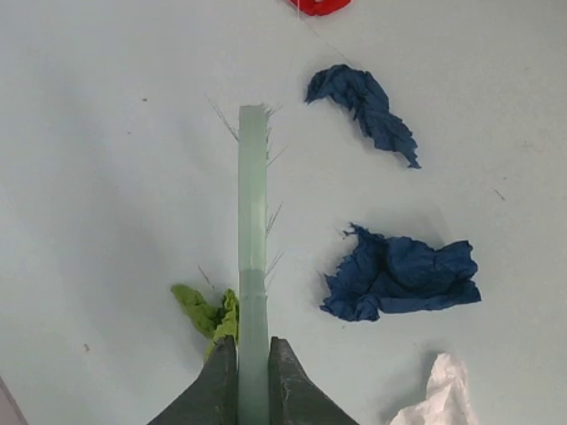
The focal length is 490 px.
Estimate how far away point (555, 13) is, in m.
0.336
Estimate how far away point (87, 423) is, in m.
0.466
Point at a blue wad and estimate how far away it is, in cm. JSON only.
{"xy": [401, 276], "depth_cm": 35.4}
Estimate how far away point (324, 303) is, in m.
0.392
